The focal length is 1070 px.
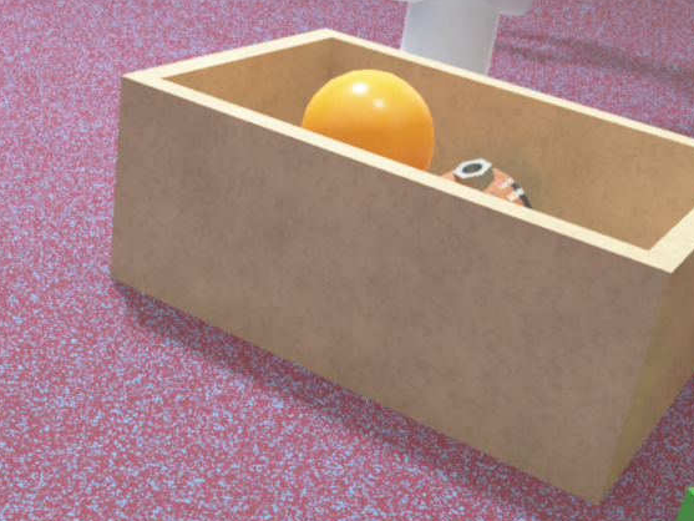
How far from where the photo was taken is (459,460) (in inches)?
19.93

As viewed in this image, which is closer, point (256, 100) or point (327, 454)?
point (327, 454)

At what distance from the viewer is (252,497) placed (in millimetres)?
458

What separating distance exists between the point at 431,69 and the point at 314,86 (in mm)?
83

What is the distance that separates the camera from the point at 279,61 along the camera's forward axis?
0.67 m

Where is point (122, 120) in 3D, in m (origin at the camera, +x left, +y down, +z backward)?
(0.121, -0.075, -0.576)

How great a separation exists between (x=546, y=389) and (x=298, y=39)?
310 mm

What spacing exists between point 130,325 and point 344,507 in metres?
0.17

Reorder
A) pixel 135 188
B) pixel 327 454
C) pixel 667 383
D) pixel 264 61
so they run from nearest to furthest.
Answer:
1. pixel 327 454
2. pixel 667 383
3. pixel 135 188
4. pixel 264 61

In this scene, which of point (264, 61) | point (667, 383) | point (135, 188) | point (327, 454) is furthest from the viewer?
point (264, 61)

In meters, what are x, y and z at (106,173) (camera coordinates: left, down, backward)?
(0.169, -0.061, -0.754)

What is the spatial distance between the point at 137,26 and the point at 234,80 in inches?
20.85

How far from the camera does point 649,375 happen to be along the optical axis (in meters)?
0.49

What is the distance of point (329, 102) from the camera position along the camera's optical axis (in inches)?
23.13

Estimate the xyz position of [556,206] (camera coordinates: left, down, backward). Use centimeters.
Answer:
(-12.8, -3.3, -66.1)

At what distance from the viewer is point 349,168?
50.8 cm

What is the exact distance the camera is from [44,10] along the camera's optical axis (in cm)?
112.3

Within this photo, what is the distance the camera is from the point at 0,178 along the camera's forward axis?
71.9cm

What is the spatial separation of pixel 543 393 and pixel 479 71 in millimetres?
502

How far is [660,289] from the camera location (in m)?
0.44

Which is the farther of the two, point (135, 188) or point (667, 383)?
point (135, 188)

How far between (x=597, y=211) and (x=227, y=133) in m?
0.24
